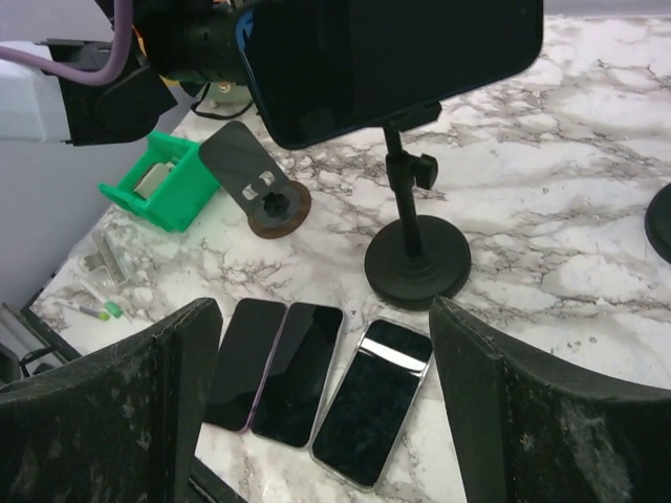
Is the glossy black phone at pixel (255, 327) positioned less than 59 cm from the arm's fingertips?
Answer:
Yes
